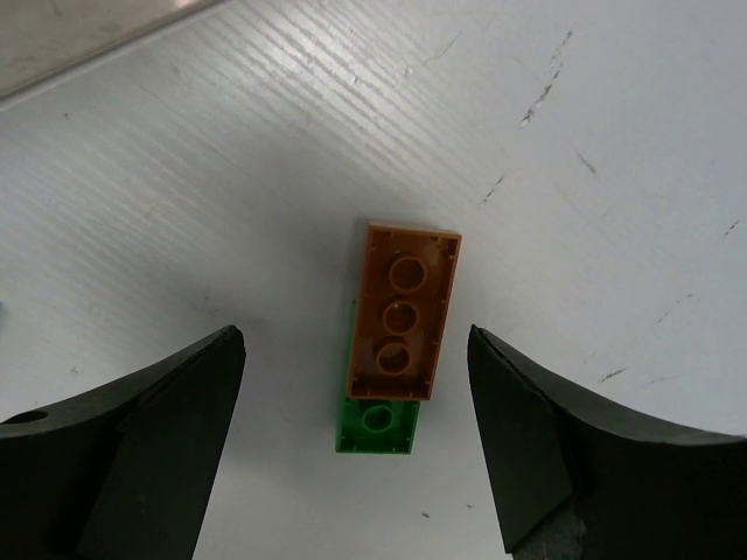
In this photo, which way must the bright green lego at (x=371, y=426) travel vertically to reach the orange-brown lego at (x=411, y=263): up or down? Answer: up
Is the claw hovering to the right of the orange-brown lego at (x=411, y=263)? (yes/no) Answer: no
